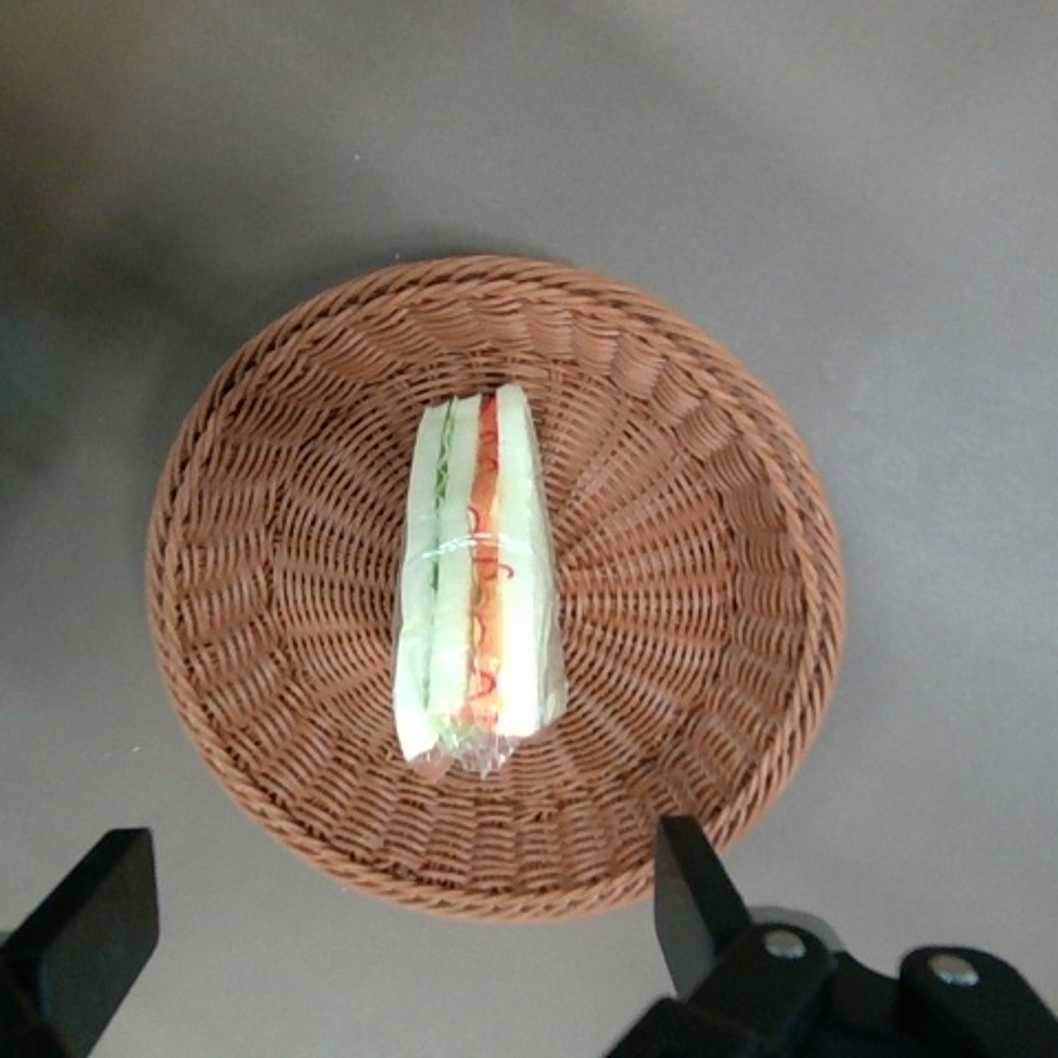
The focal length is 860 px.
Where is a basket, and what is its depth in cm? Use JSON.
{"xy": [702, 554], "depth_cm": 38.4}
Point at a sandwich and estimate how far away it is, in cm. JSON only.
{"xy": [479, 580], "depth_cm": 30.9}
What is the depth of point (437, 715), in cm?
28.8
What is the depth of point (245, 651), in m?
0.40
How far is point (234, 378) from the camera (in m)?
0.34
